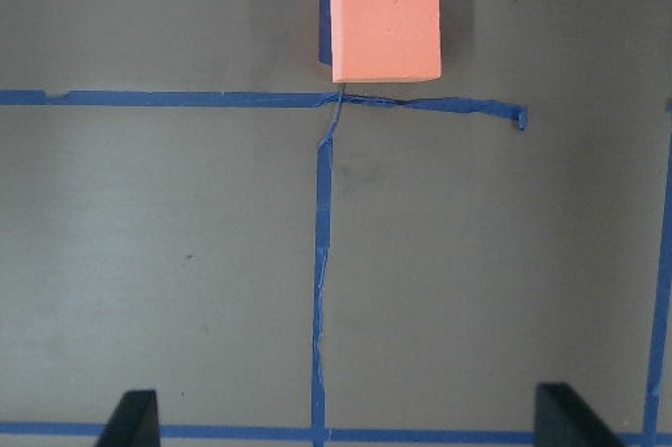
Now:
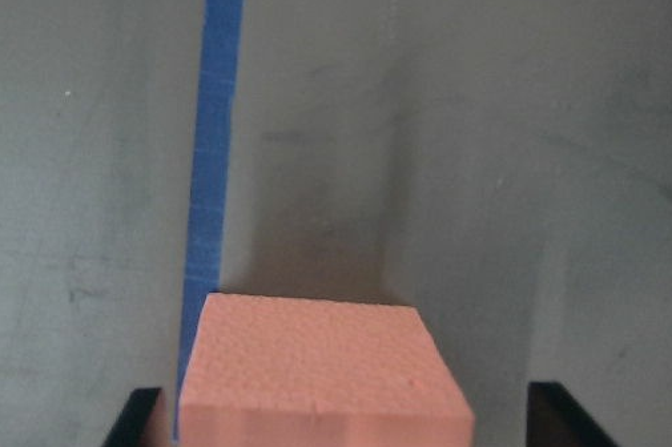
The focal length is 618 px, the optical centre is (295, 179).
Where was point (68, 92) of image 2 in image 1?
out of view
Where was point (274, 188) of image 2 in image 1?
out of view
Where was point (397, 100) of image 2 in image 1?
out of view
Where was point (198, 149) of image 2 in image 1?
out of view
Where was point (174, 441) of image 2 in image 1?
[320, 61]
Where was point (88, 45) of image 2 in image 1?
out of view
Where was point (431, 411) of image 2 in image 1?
out of view
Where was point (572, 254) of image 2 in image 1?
out of view
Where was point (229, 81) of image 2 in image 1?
out of view
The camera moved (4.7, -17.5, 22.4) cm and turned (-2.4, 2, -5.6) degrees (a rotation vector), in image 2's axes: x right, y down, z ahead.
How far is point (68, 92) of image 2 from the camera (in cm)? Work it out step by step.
In image 1: out of view, so can't triangulate
Depth ≈ 16.8 cm
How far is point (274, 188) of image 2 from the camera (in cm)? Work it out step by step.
In image 1: out of view, so can't triangulate
Depth ≈ 17.3 cm
